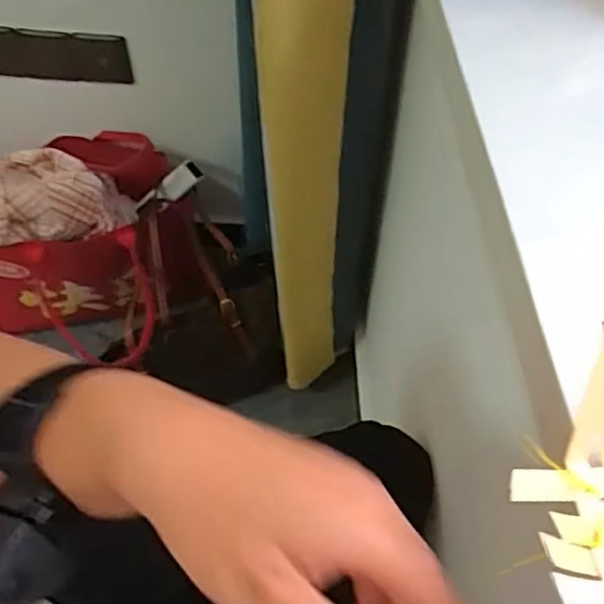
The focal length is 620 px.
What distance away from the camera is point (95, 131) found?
117.6 cm

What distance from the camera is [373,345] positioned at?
1.133m

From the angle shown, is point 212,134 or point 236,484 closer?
point 236,484

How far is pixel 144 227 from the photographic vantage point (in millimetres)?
1084

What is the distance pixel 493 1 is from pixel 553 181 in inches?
7.44

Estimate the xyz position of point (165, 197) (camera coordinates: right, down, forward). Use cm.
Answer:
(-22.1, -17.6, 108.0)

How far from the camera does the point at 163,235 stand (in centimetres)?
108.4

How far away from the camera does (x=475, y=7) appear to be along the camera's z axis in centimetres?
52.8

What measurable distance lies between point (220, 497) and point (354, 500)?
0.046m

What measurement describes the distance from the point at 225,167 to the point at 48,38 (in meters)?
0.361

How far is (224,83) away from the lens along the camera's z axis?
108.0 centimetres

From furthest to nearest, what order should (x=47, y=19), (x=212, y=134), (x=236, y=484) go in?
(x=212, y=134) > (x=47, y=19) > (x=236, y=484)

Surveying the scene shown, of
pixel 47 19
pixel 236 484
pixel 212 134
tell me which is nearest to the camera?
pixel 236 484

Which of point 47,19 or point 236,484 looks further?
point 47,19

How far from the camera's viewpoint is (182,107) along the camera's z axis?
3.711 ft

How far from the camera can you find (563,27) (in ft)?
1.566

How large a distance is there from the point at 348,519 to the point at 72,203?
92.8 centimetres

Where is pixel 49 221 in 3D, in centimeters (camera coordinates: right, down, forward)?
(-38.1, -12.4, 101.7)

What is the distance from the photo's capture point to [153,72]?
3.504 feet

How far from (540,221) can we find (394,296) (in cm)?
45.9

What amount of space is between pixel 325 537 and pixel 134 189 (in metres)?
1.045

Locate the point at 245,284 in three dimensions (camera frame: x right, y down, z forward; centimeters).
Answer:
(-8.9, -3.0, 109.1)
